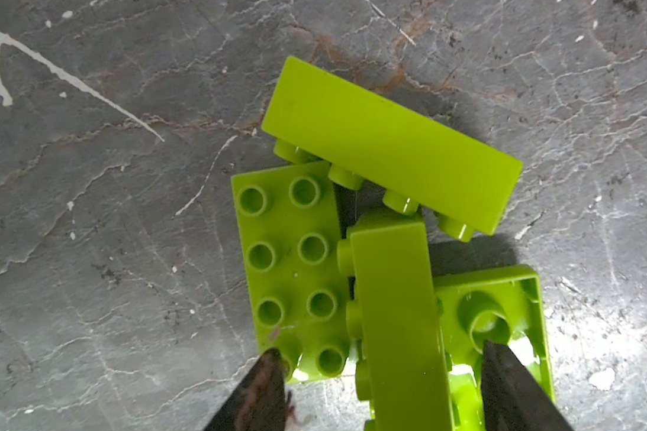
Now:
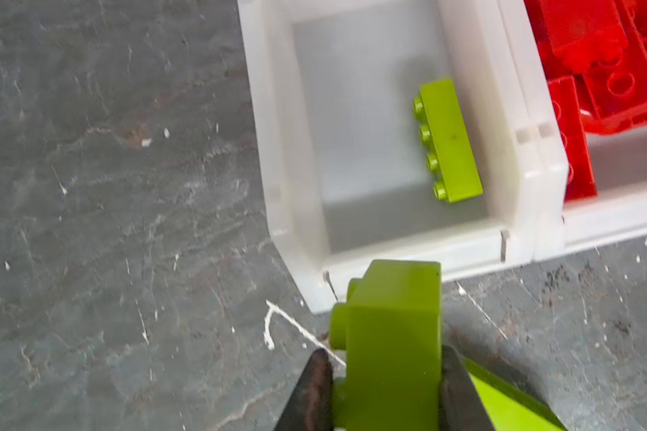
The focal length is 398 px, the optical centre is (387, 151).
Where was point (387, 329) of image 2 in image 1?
moved
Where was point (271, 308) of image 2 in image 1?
out of view
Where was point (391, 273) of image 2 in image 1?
moved
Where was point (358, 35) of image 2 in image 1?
out of view
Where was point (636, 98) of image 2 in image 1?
out of view
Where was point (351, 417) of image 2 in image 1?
on the gripper
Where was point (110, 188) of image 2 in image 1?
out of view
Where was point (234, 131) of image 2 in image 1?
out of view
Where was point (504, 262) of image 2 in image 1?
out of view
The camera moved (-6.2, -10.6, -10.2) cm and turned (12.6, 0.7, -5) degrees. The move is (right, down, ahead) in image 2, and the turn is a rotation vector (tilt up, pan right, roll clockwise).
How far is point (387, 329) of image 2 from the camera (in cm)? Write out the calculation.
In image 1: it moved, so can't triangulate
Depth: about 7.9 cm
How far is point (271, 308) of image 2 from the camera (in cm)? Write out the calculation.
In image 1: out of view, so can't triangulate
Depth: about 24.1 cm
